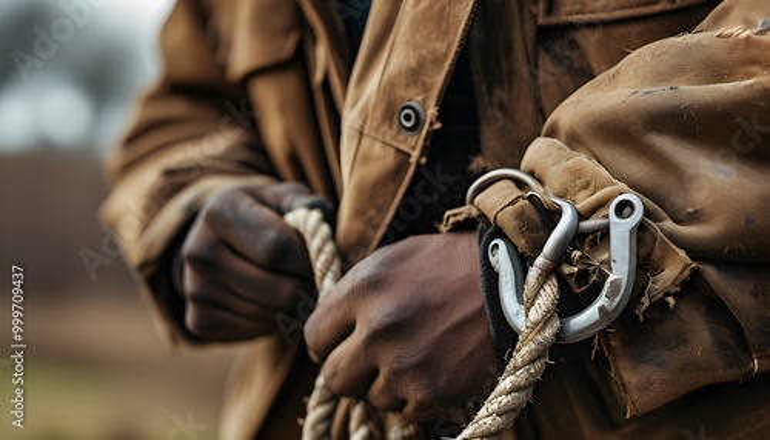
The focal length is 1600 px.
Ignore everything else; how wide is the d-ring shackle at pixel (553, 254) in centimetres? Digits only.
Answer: 7.5
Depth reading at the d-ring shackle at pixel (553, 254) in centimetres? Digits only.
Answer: 86.7
